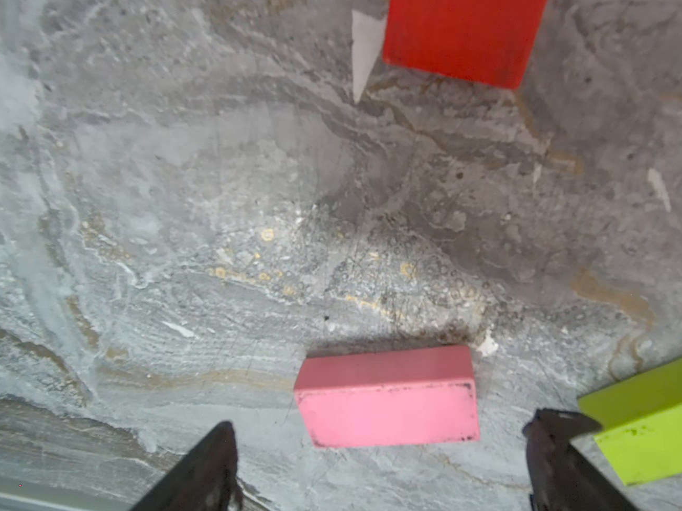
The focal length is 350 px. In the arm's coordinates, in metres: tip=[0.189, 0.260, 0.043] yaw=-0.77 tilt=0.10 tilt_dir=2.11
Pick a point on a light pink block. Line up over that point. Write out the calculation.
Light pink block: pixel (392, 398)
Going straight down, the gripper lands at: (392, 390)
Gap right in the image ≈ 0.000 m
Gap up in the image ≈ -0.003 m
Image right, in the arm's axes = (cos(yaw), sin(yaw)) = (cos(-0.77), sin(-0.77)) = (0.718, -0.696)
Image up, in the arm's axes = (-sin(yaw), cos(yaw)) = (0.696, 0.718)
Move = gap right · image right + gap up · image up = 0.000 · (0.718, -0.696) + (-0.003) · (0.696, 0.718) = (-0.002, -0.002) m
New position = tip + move = (0.189, 0.260) + (-0.002, -0.002) = (0.187, 0.258) m
Distance to move = √((-0.002)² + (-0.002)²) = 0.003 m
Lined up to begin with (within 0.02 m)? 0.003 < 0.02, so yes
